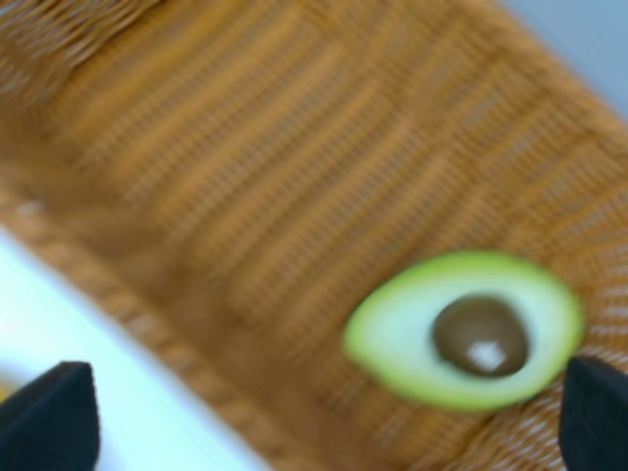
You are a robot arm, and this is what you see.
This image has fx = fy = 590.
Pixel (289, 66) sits 26.9 cm from the camera.
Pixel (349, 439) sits 23.5 cm from the camera.
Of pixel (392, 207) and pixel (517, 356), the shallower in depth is pixel (517, 356).
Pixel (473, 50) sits 24.3 cm from the camera.
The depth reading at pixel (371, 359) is 23.3 cm.
